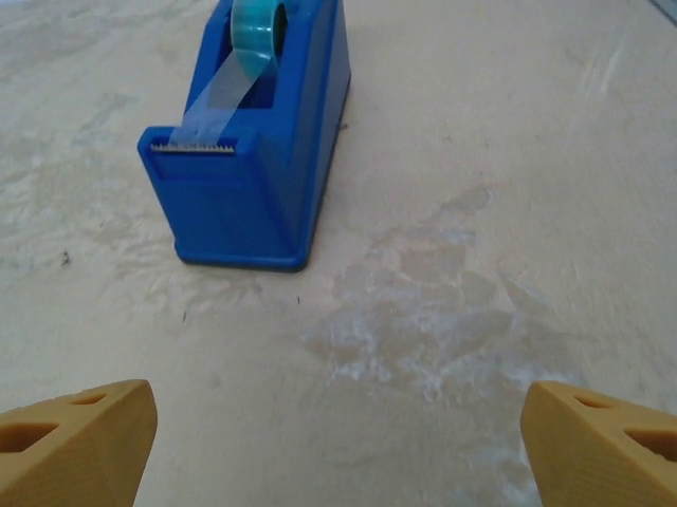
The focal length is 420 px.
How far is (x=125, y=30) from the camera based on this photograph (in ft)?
1.14

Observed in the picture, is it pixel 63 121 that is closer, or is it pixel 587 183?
pixel 587 183

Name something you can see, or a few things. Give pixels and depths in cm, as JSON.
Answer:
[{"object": "teal roll", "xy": [259, 23], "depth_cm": 17.8}]

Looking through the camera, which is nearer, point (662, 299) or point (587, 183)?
point (662, 299)

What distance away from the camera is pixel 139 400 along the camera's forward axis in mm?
89

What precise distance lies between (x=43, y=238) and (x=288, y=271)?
0.447 feet

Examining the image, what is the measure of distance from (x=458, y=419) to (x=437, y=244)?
76mm

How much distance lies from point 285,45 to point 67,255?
0.15m

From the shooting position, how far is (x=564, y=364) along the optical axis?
15.2 centimetres

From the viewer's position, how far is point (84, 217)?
22.2 centimetres

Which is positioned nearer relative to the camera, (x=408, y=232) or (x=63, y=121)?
(x=408, y=232)

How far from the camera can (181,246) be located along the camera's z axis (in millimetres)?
184

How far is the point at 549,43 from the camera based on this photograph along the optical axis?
270mm

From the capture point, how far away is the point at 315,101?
19.2 cm

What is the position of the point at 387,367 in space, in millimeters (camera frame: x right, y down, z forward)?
(20, 44, 158)

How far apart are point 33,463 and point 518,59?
301mm

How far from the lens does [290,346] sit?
6.57 inches

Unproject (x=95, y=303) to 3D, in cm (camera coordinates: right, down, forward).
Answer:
(-11.0, 2.4, 18.9)
